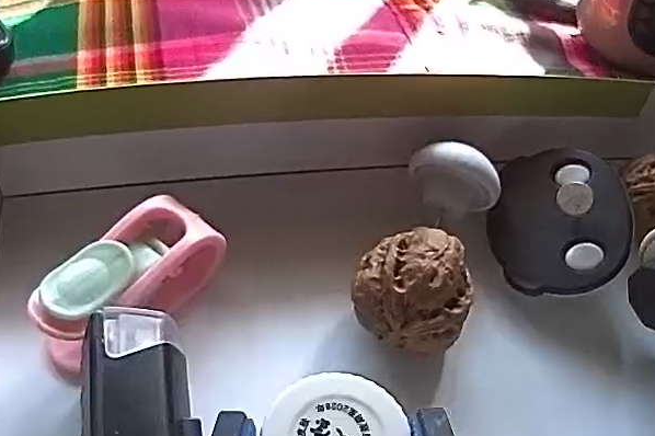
Q: In a depth map coloured red for near and blue for far, would the grey knob be bluer than the black lighter?
A: yes
Q: If a waterline drawn on the image rose steadily from its bottom edge, which of the grey knob or the pink clip would it reach first?
A: the pink clip
Q: Which way do you tap the grey knob, left or right in this view, to open the gap between it and the pink clip?
A: right
Q: Rotate the picture so its left edge becomes the top. Is the black lighter now above or below the grey knob?
A: above
Q: The black lighter lands on which side, left or right, if the image is flipped top-to-bottom?
A: left
Q: Stretching a string straight from the camera to each, which of the grey knob or the black lighter needs less string?
A: the black lighter
